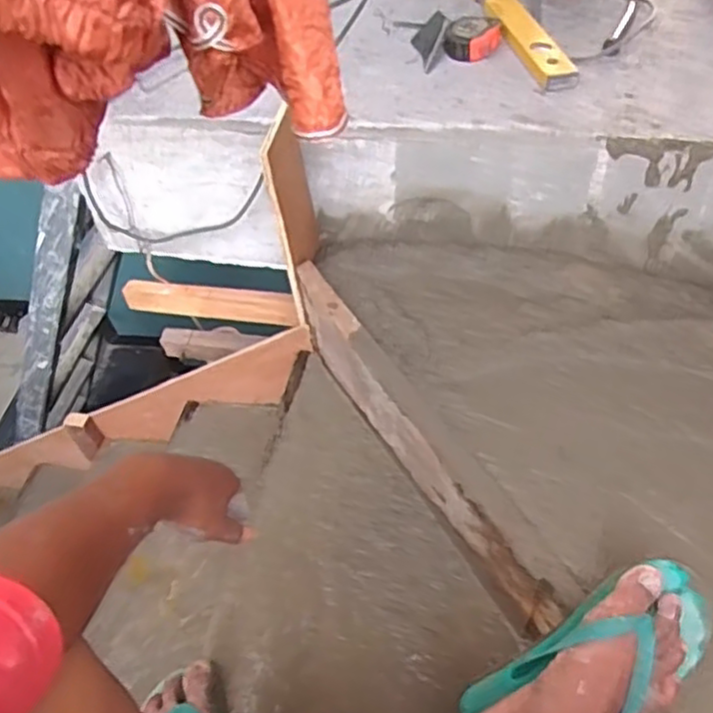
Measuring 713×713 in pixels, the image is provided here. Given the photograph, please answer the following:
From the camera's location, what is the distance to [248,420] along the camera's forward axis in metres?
1.289

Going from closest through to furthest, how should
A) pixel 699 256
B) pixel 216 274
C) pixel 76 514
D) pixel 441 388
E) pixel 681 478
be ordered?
pixel 76 514 < pixel 681 478 < pixel 441 388 < pixel 699 256 < pixel 216 274

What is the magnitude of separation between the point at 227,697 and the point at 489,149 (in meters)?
0.795

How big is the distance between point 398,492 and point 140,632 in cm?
48.9

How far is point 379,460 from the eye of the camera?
3.480ft

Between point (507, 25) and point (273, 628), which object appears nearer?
point (273, 628)

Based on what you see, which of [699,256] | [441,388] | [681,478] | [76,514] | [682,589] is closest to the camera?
[76,514]

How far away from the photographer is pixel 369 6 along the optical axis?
1.173 m

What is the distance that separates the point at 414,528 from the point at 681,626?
39.6cm

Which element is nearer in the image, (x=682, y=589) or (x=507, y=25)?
(x=682, y=589)

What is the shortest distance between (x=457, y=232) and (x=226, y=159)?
14.83 inches

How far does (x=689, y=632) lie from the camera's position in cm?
60.1

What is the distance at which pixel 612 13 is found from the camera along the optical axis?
107.4 cm

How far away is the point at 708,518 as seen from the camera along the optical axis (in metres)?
0.741

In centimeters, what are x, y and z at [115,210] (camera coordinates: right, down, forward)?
(-42.2, -25.6, 119.5)

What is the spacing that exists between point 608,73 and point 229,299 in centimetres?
78.9

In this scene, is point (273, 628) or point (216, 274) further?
point (216, 274)

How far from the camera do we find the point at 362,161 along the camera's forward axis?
1012mm

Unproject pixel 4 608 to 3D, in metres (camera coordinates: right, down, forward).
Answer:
(-0.174, 0.125, 0.338)

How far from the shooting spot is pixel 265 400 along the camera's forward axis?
1.262 metres

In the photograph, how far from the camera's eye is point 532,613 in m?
0.777

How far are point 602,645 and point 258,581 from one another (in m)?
0.485

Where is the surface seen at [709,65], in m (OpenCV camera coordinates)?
(0.504, -0.416, 0.976)
